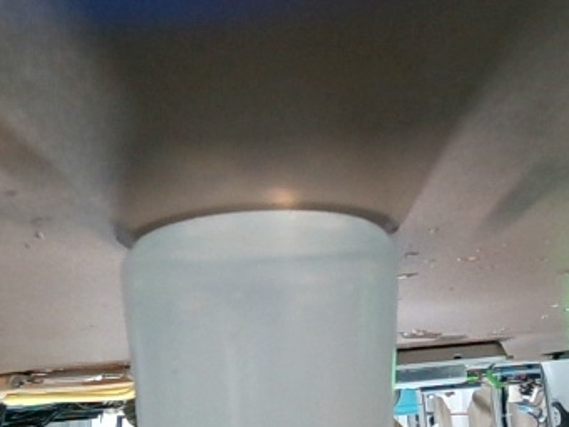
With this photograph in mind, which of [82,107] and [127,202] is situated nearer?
[82,107]

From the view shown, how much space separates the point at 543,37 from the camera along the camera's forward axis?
0.08 m

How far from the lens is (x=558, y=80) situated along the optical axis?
92 millimetres

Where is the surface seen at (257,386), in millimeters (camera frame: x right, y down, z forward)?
(-5, 37, 137)

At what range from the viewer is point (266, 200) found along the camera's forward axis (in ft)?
0.46

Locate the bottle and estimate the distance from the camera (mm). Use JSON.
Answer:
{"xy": [262, 379], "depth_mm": 137}

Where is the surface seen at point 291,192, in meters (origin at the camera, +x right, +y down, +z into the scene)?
(0.002, -0.004, 0.137)

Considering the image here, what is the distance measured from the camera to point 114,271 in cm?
20.1

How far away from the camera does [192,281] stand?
144 millimetres

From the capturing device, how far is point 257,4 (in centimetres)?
7.1

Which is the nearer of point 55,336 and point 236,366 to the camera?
point 236,366

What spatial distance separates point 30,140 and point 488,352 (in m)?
0.64

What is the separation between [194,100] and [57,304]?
18.1 cm

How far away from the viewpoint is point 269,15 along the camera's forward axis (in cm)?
7.3

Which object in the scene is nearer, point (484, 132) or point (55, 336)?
point (484, 132)

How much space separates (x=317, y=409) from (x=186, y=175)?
0.06 metres

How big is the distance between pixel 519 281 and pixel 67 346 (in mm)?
265

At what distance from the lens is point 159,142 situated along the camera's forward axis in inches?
4.19
